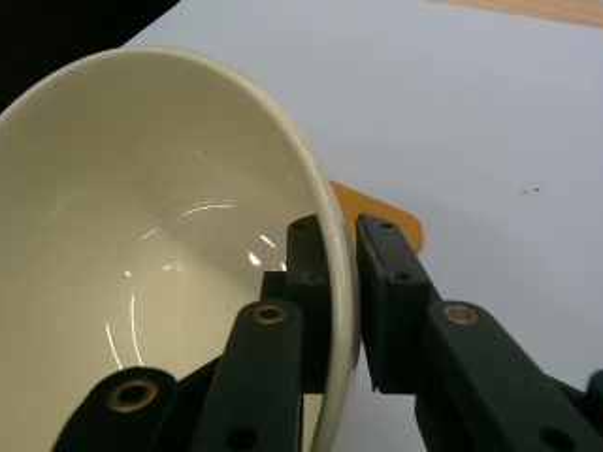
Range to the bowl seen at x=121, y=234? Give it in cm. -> 18.2 cm
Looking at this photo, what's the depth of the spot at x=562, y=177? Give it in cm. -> 20.0 cm
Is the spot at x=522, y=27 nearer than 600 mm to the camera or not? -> yes
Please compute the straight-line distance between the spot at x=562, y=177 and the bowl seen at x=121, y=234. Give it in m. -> 0.211 m
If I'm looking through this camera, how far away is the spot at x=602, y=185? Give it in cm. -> 19.4 cm
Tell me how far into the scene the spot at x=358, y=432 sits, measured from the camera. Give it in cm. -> 15.3 cm
